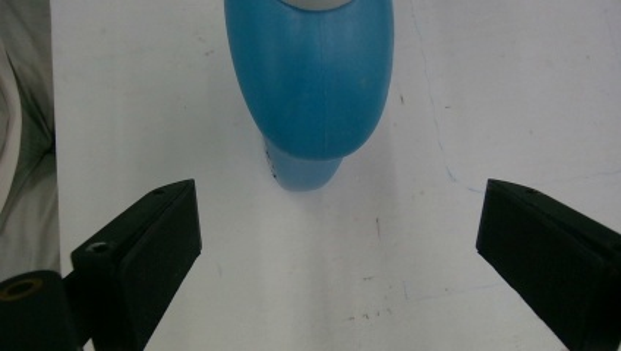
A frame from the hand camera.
| point (109, 28) vs point (558, 214) depth delta | 18 cm |
| distance from camera to point (132, 278) | 6 cm |
| sensor-to-point (541, 41) distance | 28 cm |
| point (363, 318) distance to camera | 24 cm |
| point (94, 138) depth estimate | 24 cm |
| point (63, 18) depth from viewpoint | 26 cm |
| Distance (point (63, 18), point (109, 28)) | 4 cm |
